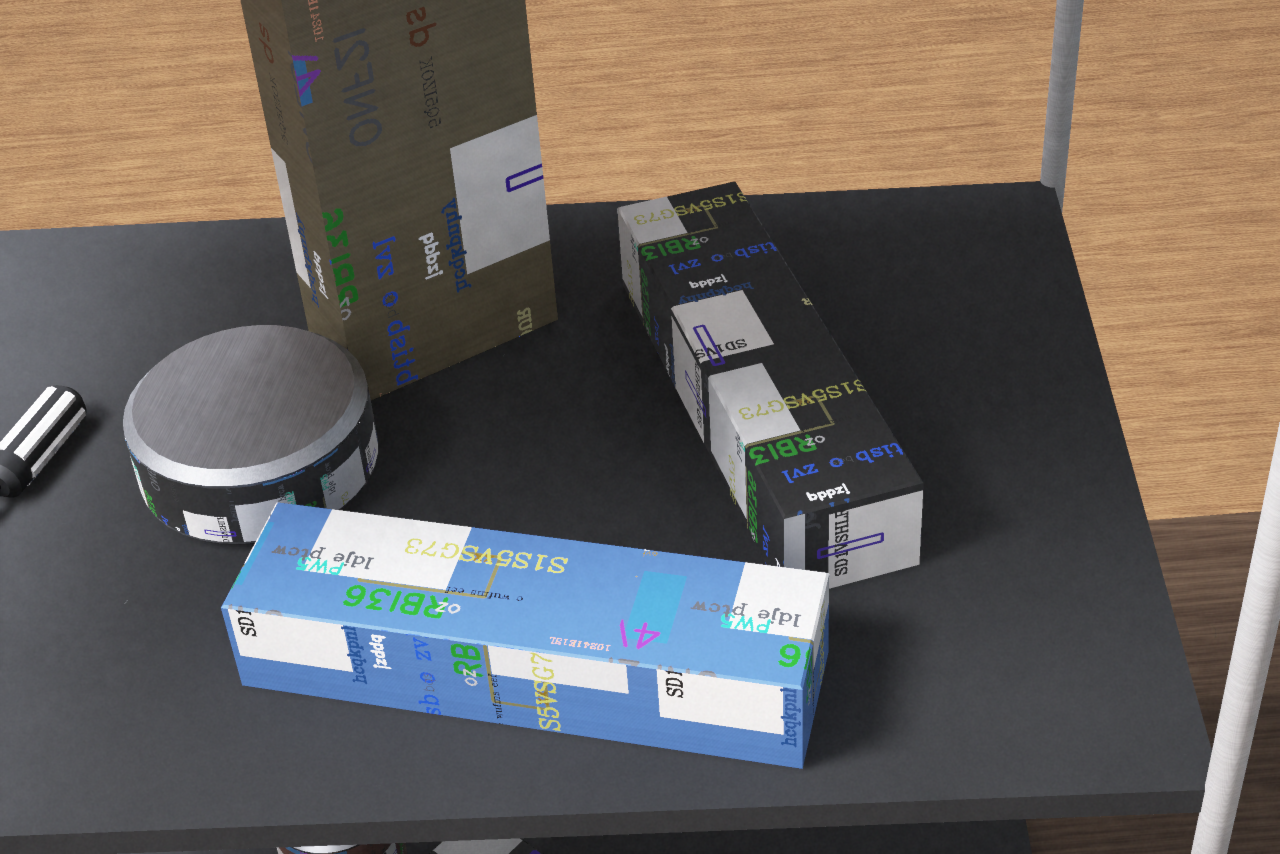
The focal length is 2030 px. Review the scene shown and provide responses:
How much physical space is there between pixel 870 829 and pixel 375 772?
0.42 meters

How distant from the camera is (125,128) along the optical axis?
3.21 m

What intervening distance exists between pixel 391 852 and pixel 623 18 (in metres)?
2.67

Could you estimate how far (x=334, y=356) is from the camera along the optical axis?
2.351 feet

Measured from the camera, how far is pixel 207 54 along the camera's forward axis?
3.37 meters

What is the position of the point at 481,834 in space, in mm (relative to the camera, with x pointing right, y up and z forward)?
(-48, -122, 610)

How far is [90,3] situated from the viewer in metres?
3.52

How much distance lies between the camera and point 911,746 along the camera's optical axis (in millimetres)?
616

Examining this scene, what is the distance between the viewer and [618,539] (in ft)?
2.26

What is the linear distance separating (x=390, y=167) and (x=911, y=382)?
8.04 inches

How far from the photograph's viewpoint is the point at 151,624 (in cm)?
67.2

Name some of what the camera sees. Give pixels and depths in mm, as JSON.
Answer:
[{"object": "box", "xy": [769, 389], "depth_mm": 685}]

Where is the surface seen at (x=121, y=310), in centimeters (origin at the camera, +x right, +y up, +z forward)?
(-20.5, 4.6, 80.2)

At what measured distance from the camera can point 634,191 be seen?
9.854 feet

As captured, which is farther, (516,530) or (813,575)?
(516,530)

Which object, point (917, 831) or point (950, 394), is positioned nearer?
point (950, 394)

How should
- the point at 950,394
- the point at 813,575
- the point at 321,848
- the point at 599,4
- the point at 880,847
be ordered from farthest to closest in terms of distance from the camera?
the point at 599,4, the point at 880,847, the point at 321,848, the point at 950,394, the point at 813,575

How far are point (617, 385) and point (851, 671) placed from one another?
0.16 metres
